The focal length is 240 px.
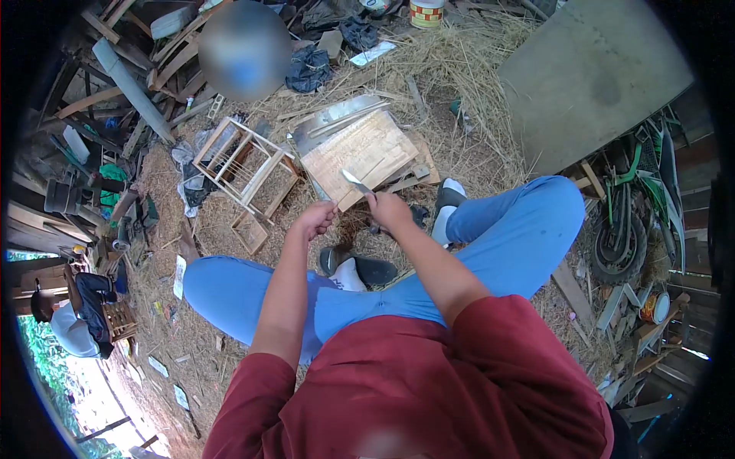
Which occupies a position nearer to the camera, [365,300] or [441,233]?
[365,300]

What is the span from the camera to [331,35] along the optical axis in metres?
0.84

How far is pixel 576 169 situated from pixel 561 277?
1.611 feet

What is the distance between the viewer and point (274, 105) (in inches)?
36.22

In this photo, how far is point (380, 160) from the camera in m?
0.63

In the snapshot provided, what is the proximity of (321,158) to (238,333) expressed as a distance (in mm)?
487

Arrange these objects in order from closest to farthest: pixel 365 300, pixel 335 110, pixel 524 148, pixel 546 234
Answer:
pixel 546 234 < pixel 365 300 < pixel 335 110 < pixel 524 148

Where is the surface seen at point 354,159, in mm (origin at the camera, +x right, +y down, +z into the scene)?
(-40, -200, 625)

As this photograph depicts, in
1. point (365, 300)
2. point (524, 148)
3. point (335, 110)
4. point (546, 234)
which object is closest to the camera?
point (546, 234)

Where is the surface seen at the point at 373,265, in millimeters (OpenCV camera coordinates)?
(18, 117, 828)

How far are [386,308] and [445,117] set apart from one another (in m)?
0.83

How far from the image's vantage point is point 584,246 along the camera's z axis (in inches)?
29.94

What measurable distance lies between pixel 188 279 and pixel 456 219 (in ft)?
2.39

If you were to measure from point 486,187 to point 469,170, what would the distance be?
3.80 inches

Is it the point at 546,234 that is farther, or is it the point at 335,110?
the point at 335,110

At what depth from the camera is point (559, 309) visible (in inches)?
30.03

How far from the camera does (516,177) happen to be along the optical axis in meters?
0.77

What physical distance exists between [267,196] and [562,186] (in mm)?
966

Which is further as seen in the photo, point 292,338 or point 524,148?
point 524,148

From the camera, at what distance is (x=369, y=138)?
63.5 centimetres

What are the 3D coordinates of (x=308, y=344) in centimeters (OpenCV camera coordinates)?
(-11.8, 21.7, 41.1)

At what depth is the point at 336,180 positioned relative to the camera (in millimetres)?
615

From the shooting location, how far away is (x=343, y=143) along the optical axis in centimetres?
62.4
